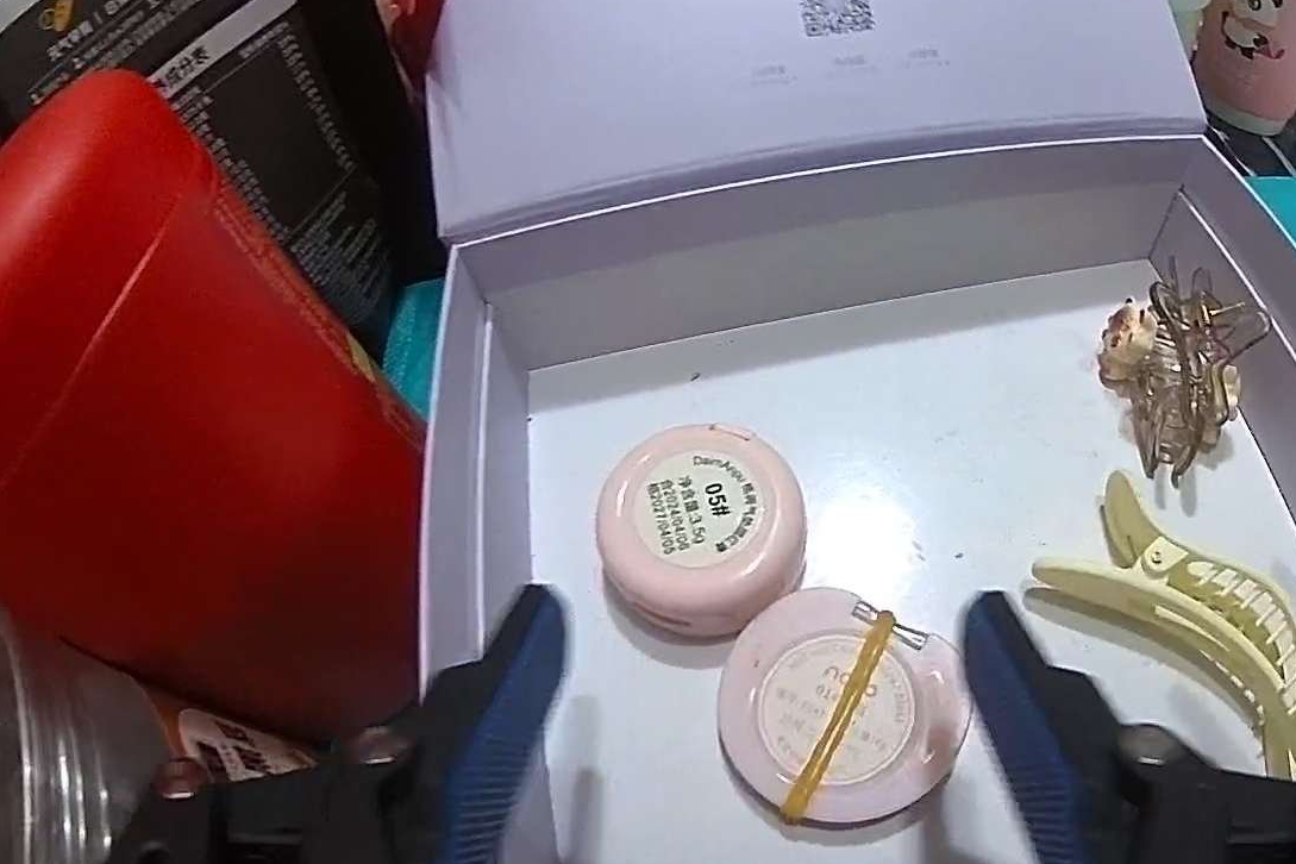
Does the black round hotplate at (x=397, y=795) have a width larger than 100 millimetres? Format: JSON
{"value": null}
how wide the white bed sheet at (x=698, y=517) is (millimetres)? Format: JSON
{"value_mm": null}
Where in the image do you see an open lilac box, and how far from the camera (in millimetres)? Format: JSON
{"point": [475, 508], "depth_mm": 155}
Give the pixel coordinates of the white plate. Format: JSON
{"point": null}
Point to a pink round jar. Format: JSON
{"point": [701, 544]}
